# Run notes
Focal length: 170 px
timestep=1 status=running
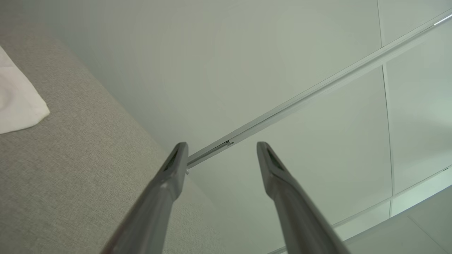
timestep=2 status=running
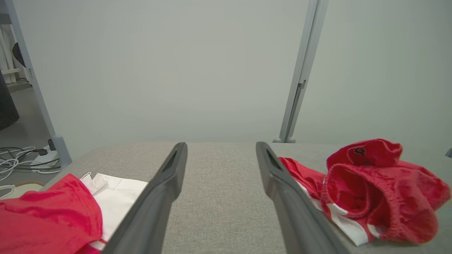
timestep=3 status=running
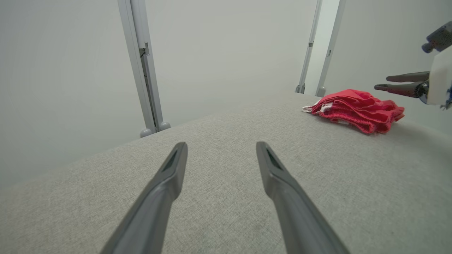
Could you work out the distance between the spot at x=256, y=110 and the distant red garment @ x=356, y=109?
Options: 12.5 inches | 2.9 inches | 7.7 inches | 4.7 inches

7.7 inches

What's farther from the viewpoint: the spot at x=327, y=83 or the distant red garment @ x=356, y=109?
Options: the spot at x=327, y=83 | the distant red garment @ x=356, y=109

the spot at x=327, y=83

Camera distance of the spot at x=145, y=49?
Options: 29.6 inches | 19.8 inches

19.8 inches

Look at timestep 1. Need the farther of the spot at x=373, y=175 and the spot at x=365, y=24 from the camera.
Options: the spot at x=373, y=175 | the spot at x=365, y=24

the spot at x=373, y=175

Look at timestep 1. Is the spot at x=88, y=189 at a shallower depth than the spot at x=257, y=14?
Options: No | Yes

Yes

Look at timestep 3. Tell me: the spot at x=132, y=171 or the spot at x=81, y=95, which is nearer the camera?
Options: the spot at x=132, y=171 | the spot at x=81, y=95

the spot at x=132, y=171

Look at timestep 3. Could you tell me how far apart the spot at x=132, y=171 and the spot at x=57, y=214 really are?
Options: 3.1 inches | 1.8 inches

3.1 inches

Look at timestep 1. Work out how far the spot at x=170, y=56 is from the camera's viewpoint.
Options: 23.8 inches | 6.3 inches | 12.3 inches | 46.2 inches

23.8 inches

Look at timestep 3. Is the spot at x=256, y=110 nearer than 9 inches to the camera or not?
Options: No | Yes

No

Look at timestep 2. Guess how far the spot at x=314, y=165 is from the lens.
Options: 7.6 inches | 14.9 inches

14.9 inches

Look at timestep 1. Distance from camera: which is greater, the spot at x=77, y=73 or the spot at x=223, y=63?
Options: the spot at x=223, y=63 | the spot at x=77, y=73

the spot at x=223, y=63

